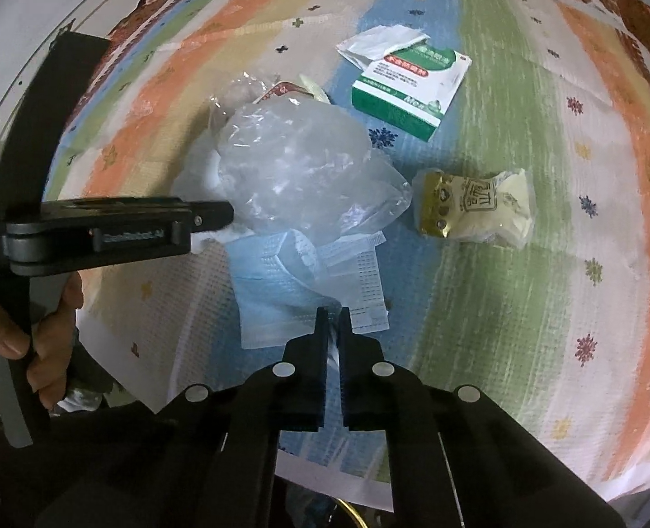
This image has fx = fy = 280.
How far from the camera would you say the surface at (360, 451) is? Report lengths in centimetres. 14.1 centimetres.
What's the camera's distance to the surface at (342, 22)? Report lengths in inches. 9.5 inches.
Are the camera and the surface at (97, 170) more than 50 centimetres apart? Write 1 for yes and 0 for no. 0
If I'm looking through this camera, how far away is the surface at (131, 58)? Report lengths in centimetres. 37.3 centimetres.
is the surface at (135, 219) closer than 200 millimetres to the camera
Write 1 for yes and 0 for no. 1
